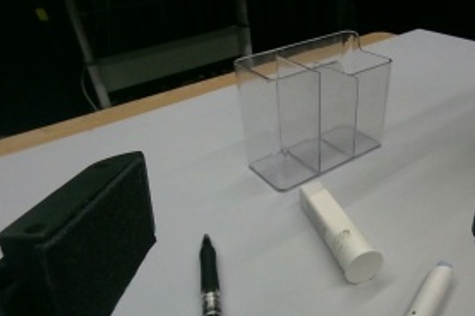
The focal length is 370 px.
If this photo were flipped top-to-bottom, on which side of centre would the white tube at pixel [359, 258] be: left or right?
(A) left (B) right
(B)
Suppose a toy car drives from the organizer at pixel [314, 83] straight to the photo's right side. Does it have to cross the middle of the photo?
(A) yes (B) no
(B)
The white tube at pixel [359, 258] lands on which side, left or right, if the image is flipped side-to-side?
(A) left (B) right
(A)
